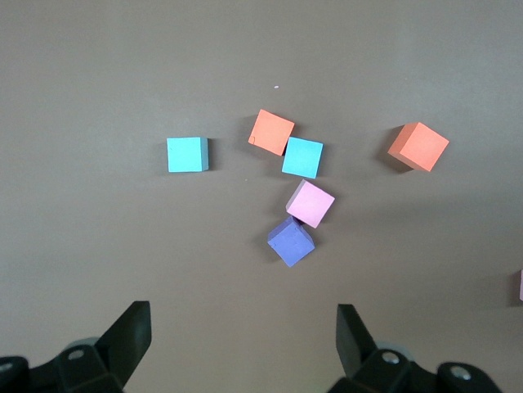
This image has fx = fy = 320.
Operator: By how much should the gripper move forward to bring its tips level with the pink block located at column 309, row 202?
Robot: 0.394 m
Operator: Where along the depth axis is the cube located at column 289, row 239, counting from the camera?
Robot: 0.567 m
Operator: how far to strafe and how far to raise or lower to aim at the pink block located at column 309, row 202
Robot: 0.088 m to the right / 0.023 m up
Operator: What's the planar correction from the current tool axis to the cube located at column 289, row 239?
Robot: 0.055 m to the right / 0.043 m down
